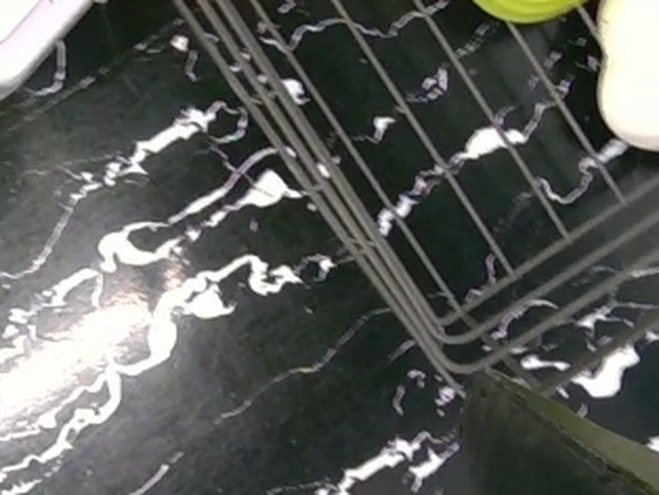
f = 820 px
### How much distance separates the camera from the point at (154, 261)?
39.0 centimetres

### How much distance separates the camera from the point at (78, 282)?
38.6 centimetres

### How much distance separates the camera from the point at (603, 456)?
10.3 centimetres

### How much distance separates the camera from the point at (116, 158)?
38.4 centimetres

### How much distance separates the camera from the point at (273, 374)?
40.1 centimetres

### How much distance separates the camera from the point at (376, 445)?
41.0 centimetres

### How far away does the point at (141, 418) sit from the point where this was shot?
39.4 centimetres

